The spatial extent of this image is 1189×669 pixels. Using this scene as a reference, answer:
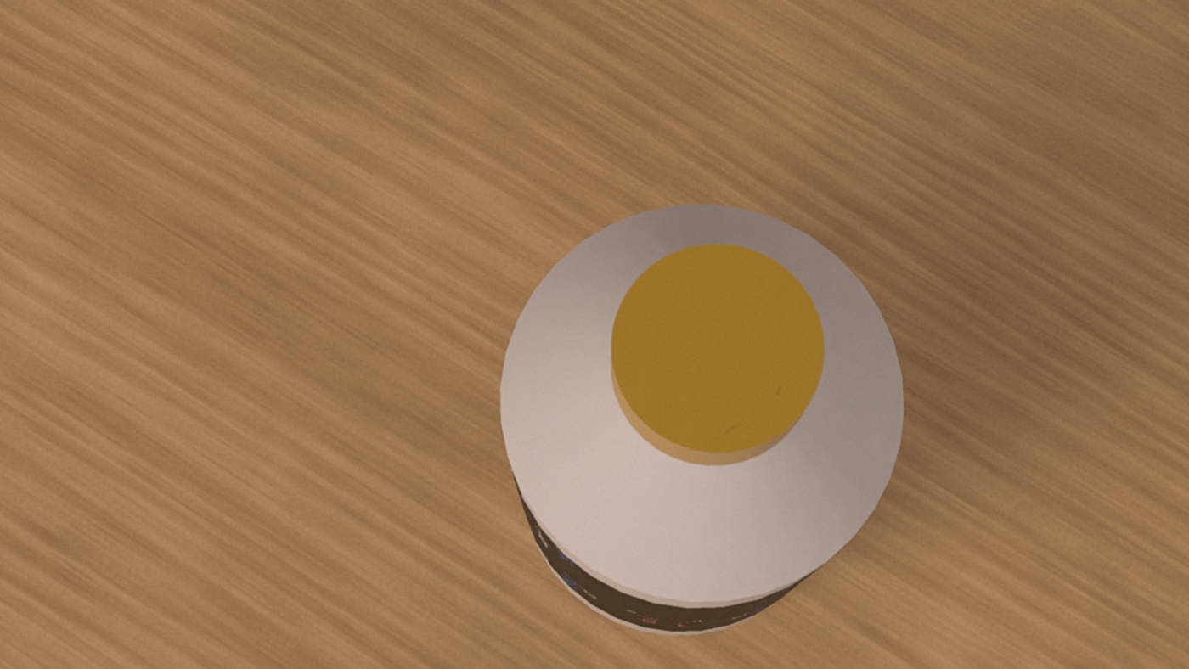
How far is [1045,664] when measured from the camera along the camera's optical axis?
40.5 centimetres

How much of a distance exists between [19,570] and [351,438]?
73mm

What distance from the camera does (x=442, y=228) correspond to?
1.390ft

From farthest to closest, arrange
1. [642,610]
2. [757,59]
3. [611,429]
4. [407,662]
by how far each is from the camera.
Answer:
[757,59] > [407,662] > [642,610] > [611,429]

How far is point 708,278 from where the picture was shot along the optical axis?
0.279 meters

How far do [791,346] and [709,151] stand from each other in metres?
0.156

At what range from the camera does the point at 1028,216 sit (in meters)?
0.424

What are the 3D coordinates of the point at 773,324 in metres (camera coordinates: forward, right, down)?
(0.277, 0.025, -0.001)

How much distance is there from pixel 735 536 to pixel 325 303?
148 millimetres

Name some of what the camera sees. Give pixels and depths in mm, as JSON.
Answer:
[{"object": "bottle", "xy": [698, 415], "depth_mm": 275}]

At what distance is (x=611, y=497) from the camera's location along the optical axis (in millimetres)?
301

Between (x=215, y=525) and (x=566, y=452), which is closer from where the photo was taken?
(x=566, y=452)

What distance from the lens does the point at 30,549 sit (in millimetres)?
410

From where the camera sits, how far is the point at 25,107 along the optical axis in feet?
1.409

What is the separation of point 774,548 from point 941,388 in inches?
4.80

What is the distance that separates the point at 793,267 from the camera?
12.17 inches

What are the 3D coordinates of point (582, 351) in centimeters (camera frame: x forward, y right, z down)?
(30.1, -0.2, 0.3)

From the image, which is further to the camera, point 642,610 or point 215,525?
point 215,525
